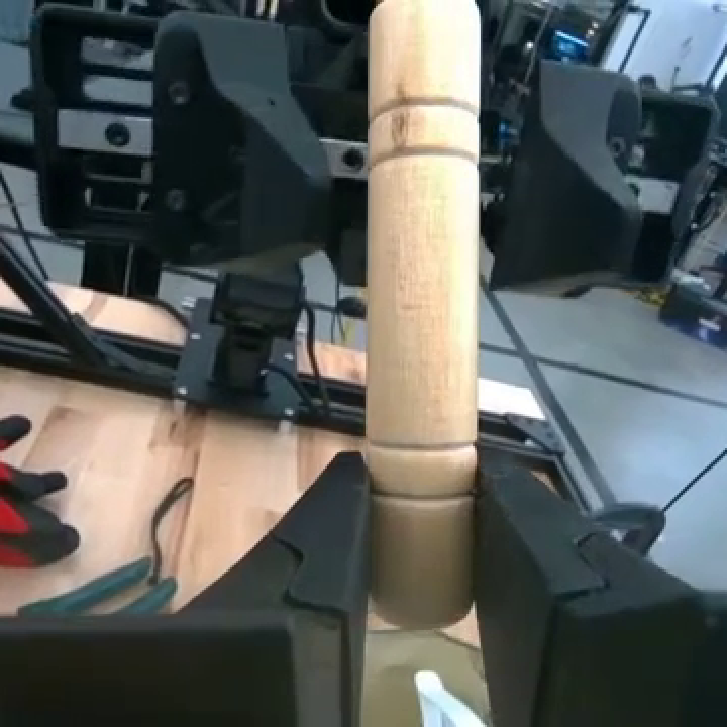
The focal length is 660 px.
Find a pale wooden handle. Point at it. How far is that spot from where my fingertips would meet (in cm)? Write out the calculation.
Where the fingertips would meet: at (409, 478), depth: about 10.9 cm
Pale wooden handle: at (417, 269), depth: about 9.6 cm
Forward = object depth - fingertip depth = 9.6 - 10.9 = -1.3 cm
Right of the fingertips: about 0.0 cm
Down from the fingertips: about -3.3 cm
Straight-line distance = sqrt(forward^2 + right^2 + down^2) = sqrt((-1.3)^2 + 0.0^2 + (-3.3)^2) = 3.5 cm
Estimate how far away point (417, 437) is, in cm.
9.6
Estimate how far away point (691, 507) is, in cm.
242.2
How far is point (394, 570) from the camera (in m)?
0.097
